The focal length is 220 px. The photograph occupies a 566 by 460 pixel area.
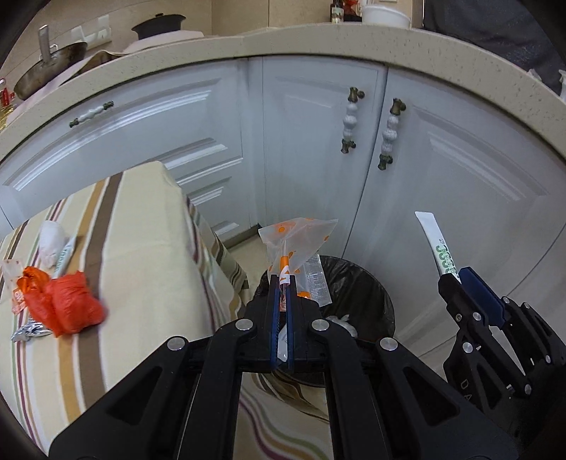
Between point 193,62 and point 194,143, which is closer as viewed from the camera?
point 193,62

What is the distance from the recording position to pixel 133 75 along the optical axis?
11.83 inches

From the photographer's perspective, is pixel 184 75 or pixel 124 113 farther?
pixel 184 75

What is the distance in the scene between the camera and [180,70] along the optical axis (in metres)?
0.38

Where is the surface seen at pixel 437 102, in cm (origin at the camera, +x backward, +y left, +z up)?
(-20.3, -20.8, 17.2)

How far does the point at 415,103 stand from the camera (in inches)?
9.17

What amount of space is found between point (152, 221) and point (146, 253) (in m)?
0.05

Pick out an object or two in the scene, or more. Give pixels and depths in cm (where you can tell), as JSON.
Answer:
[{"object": "crumpled orange-red plastic bag", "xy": [65, 306]}, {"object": "black bag", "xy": [357, 287], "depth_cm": 44.8}, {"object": "slim green-and-white tube", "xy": [65, 255]}, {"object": "small orange-printed sachet", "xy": [14, 283]}, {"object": "striped cloth-covered table", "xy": [142, 248], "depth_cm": 18.0}]

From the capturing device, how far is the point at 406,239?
0.36 meters

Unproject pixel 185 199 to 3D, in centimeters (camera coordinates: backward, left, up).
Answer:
(-26.7, 13.0, 3.9)

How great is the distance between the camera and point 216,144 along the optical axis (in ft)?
1.91

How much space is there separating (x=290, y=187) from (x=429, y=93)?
17.32 inches

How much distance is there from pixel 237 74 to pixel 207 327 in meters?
0.60

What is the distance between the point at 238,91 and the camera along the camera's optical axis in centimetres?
51.4

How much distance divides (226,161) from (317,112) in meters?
0.35

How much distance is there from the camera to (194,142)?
53.5 centimetres

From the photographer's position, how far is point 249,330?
0.245 feet

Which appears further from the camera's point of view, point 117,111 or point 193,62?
point 193,62
